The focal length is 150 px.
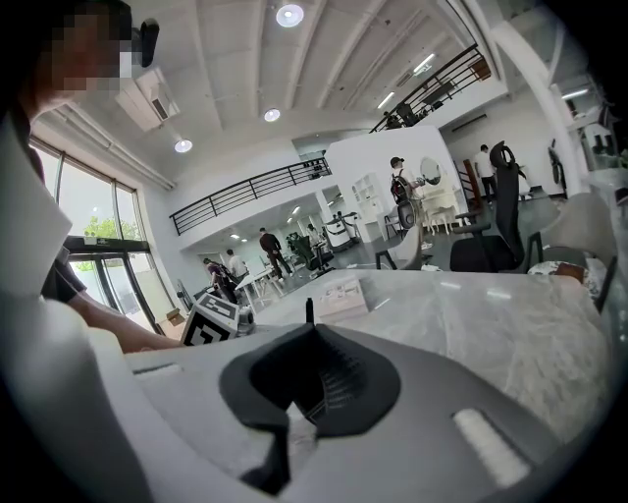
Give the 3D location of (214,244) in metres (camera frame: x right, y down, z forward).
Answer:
(-4.404, -0.250, 5.738)

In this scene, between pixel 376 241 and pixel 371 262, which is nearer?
pixel 371 262

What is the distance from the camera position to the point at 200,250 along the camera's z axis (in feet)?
17.803

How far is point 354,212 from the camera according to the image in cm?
512.5

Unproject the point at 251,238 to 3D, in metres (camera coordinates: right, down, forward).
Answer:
(-3.024, -0.553, 6.707)

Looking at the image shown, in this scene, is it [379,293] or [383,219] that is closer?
[379,293]

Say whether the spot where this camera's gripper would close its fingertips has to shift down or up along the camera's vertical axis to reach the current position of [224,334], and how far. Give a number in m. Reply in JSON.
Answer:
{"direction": "down", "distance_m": 0.051}

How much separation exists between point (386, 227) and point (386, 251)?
9.901 ft

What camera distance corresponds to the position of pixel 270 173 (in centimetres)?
496.1

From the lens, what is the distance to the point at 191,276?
4.127 metres

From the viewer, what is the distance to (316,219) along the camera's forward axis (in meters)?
6.855

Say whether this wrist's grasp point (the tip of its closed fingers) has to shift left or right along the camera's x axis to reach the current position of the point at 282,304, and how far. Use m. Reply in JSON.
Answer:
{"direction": "left", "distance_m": 0.187}

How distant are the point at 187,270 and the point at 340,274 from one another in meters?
5.436

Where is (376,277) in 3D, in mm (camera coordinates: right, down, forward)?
(285, 129, 656)

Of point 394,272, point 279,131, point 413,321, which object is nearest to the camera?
point 413,321

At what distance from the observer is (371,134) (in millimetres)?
3251

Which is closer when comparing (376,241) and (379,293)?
(379,293)

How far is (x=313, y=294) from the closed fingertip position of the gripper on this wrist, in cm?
70.1

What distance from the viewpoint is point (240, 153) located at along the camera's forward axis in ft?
15.121

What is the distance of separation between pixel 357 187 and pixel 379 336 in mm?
4891

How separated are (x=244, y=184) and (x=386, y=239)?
501.4 centimetres

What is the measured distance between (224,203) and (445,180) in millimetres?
6214

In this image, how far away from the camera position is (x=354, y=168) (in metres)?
4.370

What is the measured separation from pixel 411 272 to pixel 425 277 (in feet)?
0.261

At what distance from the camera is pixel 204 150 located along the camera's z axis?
418.7cm

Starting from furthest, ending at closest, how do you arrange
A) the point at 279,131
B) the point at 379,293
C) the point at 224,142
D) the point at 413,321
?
the point at 279,131, the point at 224,142, the point at 379,293, the point at 413,321

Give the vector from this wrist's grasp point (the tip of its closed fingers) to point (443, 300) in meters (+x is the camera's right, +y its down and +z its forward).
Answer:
(0.370, 0.090, 0.225)
